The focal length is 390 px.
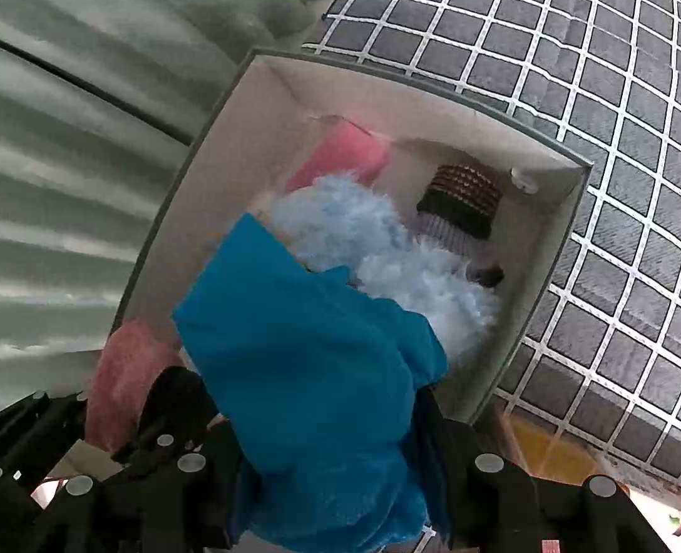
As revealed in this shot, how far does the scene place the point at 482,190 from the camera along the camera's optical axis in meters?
0.197

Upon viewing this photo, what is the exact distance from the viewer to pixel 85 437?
0.133 meters

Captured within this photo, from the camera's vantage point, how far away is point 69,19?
40.5 centimetres

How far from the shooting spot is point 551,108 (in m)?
0.230

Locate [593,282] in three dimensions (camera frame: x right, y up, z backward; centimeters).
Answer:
(16.6, -0.3, -21.4)

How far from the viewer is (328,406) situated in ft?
0.260

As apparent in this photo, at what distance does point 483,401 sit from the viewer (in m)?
0.145

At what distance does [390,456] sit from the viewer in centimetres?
8.5

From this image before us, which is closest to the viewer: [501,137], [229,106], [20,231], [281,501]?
[281,501]

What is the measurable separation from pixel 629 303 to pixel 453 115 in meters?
0.171

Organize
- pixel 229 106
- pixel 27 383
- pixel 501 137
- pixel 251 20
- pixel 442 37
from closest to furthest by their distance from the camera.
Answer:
pixel 501 137 < pixel 229 106 < pixel 442 37 < pixel 27 383 < pixel 251 20

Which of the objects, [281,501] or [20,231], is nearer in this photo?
[281,501]

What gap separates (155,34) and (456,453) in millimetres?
798

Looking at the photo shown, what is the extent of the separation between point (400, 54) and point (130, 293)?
26.1cm

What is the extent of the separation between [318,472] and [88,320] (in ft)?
2.984

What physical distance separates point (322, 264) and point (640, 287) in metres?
0.212

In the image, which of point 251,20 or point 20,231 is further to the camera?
point 251,20

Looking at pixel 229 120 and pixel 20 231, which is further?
pixel 20 231

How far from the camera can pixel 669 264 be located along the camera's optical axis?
0.195 m

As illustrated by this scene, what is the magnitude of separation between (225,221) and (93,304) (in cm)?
72.0

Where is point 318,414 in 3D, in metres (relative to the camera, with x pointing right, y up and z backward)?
(-0.005, -0.030, -0.079)

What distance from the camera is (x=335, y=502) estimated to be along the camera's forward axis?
0.079 meters

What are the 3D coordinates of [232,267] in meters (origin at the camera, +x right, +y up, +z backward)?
(-0.025, 0.002, -0.085)
